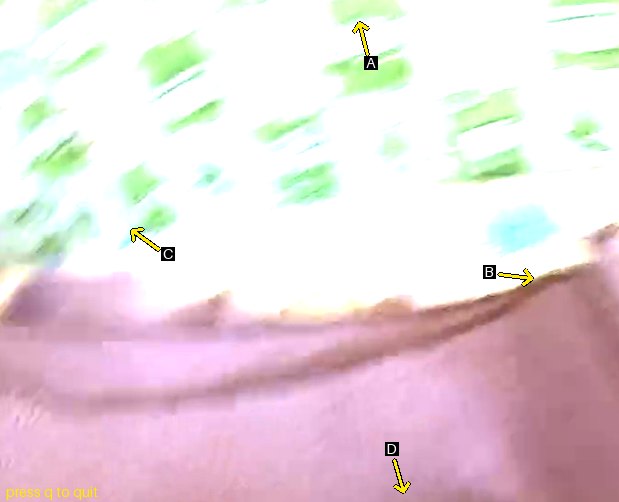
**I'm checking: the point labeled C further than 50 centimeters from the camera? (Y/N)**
N

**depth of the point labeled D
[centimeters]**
~11.9 centimeters

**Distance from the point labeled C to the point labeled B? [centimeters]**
~19.6 centimeters

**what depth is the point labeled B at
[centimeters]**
~16.2 centimeters

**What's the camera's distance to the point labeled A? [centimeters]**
~20.6 centimeters

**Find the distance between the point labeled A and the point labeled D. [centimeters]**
~16.7 centimeters

